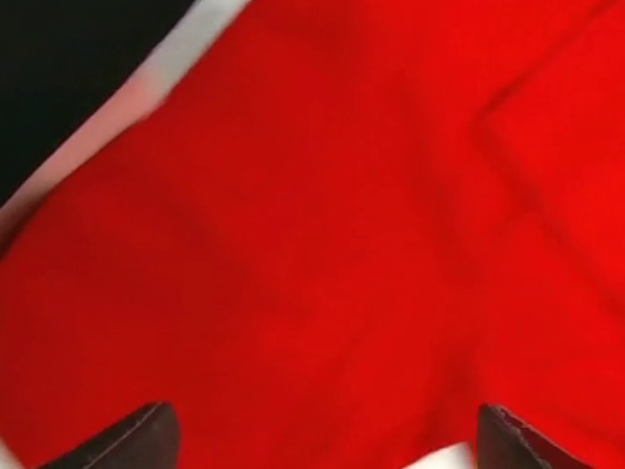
Query: Depth reading at the spot at pixel (x=48, y=454)? (in cm) Digits only.
Result: 23.3
Query: If you measured straight from the spot at pixel (x=500, y=457) to the spot at pixel (x=383, y=274) with a ruler, what would you get? (in cm) Digits only.
Result: 14.7
Query: Would you say the spot at pixel (x=143, y=117) or the spot at pixel (x=500, y=457) is farther from the camera?
Result: spot at pixel (x=143, y=117)
Query: The spot at pixel (x=241, y=299) is how far from the camera? (in cm) Digits only.
Result: 25.1
